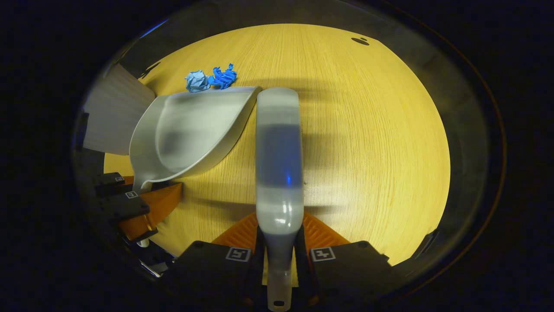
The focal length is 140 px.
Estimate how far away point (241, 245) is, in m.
0.078
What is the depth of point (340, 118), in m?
0.158
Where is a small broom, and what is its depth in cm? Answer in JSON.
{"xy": [278, 156], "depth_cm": 9.5}
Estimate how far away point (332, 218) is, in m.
0.138
